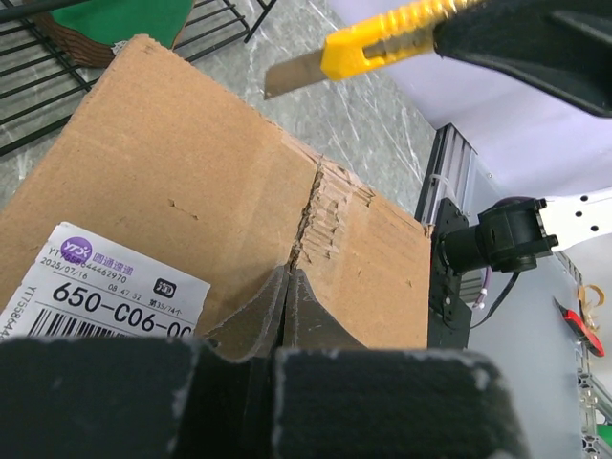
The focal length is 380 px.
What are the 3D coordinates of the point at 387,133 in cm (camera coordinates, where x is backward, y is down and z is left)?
(-57.8, -15.2, -12.8)

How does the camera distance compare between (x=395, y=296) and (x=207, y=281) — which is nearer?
(x=207, y=281)

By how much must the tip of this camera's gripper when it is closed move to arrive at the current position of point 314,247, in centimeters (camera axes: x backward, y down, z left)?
(-1.1, -1.1, -1.0)

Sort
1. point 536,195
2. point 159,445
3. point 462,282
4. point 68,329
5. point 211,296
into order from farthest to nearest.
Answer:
1. point 536,195
2. point 462,282
3. point 211,296
4. point 68,329
5. point 159,445

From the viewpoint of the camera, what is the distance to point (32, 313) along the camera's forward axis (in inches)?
3.81

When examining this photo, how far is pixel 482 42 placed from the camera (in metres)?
0.131

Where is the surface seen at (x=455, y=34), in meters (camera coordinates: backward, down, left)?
(-0.129, -0.069, -0.053)

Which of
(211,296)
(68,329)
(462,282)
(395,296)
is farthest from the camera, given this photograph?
(462,282)

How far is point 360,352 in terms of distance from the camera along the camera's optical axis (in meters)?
0.033

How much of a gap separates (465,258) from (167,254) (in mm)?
490

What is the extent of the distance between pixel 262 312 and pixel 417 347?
121 millimetres

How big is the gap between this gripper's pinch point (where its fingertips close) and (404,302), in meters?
0.066

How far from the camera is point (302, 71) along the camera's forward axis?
155mm

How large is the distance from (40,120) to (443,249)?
49.7 centimetres

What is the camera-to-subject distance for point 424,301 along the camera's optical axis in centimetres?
19.3

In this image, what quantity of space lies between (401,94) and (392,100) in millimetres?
39

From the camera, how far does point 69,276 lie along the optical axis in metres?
0.104

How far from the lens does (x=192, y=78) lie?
147 millimetres

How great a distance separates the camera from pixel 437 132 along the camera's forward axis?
699 millimetres

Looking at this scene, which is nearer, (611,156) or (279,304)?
(279,304)

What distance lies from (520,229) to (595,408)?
573 millimetres

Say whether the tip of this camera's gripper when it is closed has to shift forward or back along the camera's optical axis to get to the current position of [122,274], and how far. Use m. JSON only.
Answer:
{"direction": "back", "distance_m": 0.037}

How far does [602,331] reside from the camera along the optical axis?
90.4cm

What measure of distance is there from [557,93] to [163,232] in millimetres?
155

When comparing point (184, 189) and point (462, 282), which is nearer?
point (184, 189)

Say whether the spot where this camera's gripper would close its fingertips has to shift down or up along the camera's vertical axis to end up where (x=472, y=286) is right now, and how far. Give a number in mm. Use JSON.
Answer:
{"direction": "down", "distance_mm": 69}

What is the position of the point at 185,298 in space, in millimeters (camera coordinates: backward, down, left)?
(-122, 22, 39)
